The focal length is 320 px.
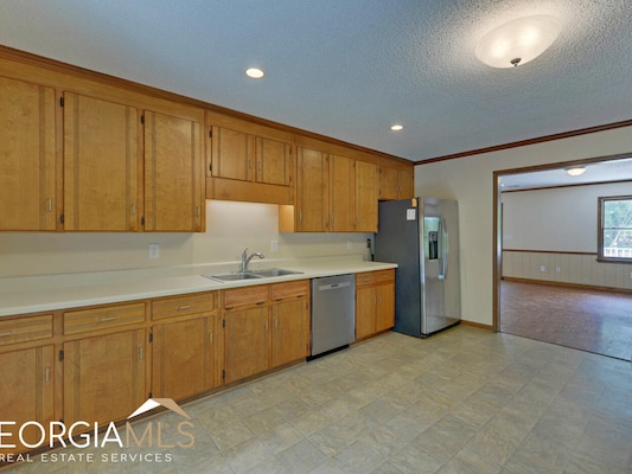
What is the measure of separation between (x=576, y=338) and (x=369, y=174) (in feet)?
10.8

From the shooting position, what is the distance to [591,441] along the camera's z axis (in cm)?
189

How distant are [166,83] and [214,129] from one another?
1.66 feet

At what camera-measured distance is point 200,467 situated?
1.84m

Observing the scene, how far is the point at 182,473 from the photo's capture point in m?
1.80

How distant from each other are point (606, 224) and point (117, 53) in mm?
8857

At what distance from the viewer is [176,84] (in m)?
2.50

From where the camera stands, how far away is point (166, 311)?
236 cm

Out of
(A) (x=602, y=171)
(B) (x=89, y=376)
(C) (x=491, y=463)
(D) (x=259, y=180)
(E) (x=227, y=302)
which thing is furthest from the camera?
(A) (x=602, y=171)

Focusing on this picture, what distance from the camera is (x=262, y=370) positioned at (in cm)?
284

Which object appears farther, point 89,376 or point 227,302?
point 227,302

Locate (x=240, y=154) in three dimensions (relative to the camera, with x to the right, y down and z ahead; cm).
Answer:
(-70, -78, 305)

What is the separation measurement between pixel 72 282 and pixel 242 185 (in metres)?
1.50

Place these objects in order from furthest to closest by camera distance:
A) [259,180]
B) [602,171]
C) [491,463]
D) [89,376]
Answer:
[602,171], [259,180], [89,376], [491,463]

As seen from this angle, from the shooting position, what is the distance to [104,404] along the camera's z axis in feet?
7.04

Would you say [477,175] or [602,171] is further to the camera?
[602,171]

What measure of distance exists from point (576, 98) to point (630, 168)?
159 inches

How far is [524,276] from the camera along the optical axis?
7.78m

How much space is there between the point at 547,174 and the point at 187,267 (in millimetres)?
6396

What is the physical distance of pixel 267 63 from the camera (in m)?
2.15

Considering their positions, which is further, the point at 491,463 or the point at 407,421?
the point at 407,421

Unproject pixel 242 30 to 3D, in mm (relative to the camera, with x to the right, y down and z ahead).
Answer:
(-401, -1154, 1808)

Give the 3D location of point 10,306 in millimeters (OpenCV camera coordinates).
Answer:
(-1674, 382, 1888)
